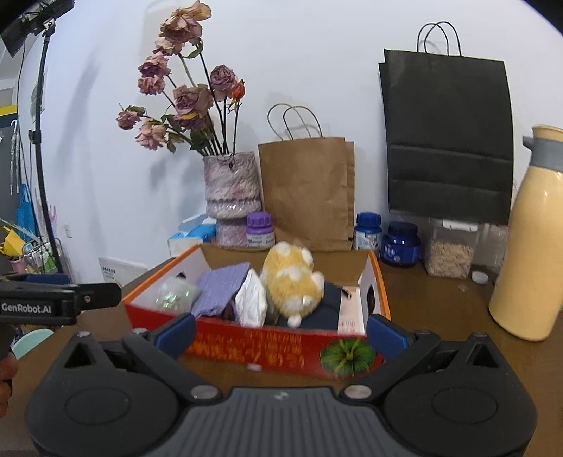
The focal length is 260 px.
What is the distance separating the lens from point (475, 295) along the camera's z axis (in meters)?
0.39

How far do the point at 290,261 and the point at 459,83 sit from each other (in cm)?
45.1

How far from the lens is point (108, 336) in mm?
333

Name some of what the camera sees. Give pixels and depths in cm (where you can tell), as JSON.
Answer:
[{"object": "yellow thermos jug", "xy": [531, 253]}, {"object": "black paper bag", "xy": [447, 134], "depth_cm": 36.6}]

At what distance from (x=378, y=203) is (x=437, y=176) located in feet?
0.60

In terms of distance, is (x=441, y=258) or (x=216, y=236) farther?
(x=216, y=236)

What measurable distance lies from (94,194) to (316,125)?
1.03m

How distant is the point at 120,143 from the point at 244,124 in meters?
0.56

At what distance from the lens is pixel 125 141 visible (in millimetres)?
785

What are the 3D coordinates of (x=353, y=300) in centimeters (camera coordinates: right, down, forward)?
(10.6, 6.8, 37.4)

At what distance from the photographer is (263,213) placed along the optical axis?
22.90 inches

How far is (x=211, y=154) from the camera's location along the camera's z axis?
1.795 feet

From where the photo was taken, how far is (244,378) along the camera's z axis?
0.896ft

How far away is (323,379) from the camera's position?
266 mm

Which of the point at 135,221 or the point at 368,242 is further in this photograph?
the point at 135,221

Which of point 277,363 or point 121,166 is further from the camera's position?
point 121,166

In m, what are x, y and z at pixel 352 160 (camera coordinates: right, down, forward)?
(0.152, -0.205, 0.531)

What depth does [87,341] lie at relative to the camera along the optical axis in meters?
0.07
